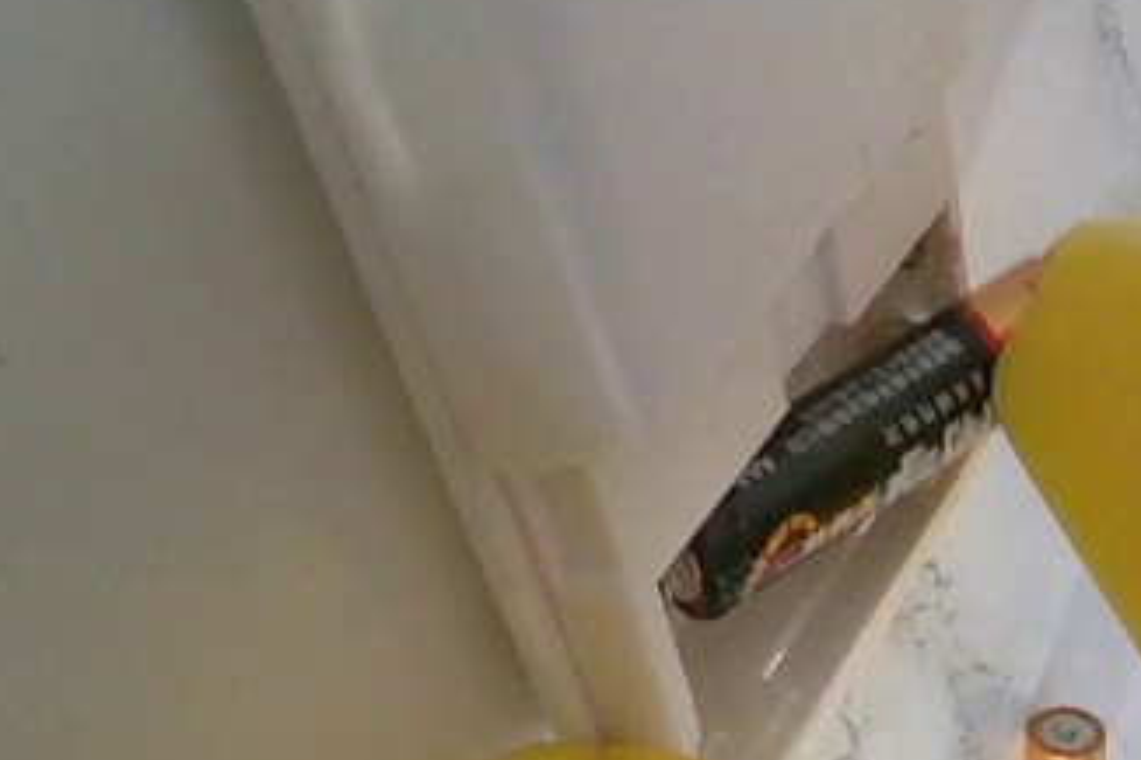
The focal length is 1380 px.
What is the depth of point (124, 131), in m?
0.07
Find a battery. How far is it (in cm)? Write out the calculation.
Pixel: (901, 415)
Opposite edges: (823, 383), (897, 498)
Span in the image = sqrt((897 - 823)^2 + (498 - 383)^2) = 137 px
Real span: about 1.1 cm
Distance from the camera = focal length * real span / span in the image = 1380 * 1.1 / 137 = 11.1 cm
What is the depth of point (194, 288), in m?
0.07
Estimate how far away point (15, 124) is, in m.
0.06
